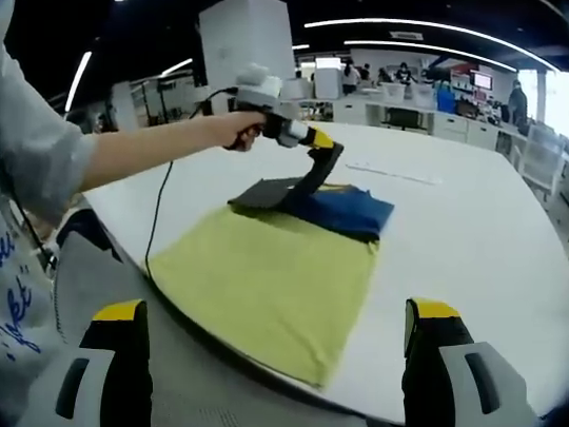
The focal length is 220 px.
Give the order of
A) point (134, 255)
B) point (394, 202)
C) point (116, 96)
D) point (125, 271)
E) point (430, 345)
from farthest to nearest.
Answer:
point (116, 96), point (394, 202), point (134, 255), point (125, 271), point (430, 345)

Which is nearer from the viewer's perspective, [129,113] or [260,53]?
[260,53]

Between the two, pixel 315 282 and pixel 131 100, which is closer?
pixel 315 282

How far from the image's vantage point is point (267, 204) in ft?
1.62

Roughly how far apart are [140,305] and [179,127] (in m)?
0.26

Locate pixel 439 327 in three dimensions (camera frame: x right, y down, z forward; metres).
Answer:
(0.066, 0.049, 0.069)

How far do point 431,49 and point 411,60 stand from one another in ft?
2.49

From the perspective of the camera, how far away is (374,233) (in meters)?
0.36

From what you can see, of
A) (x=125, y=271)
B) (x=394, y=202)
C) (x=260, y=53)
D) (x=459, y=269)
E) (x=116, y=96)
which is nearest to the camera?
(x=459, y=269)

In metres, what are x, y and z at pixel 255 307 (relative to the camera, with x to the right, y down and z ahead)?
(-0.038, 0.127, 0.282)

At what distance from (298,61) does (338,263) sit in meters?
6.40

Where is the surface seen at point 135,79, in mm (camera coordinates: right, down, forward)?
(-3998, -3598, 4211)

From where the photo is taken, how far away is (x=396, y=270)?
306mm

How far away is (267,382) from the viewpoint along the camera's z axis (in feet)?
0.67

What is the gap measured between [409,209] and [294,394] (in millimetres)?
412

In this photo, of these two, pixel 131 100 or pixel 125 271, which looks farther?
pixel 131 100

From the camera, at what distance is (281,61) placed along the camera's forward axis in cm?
282.0

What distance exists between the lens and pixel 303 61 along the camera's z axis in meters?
5.23

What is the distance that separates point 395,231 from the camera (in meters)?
0.38

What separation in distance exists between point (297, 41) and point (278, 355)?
708.3 cm

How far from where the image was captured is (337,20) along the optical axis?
3.47 metres

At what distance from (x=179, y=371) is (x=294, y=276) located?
215 mm

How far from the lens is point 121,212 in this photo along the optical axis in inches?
21.75
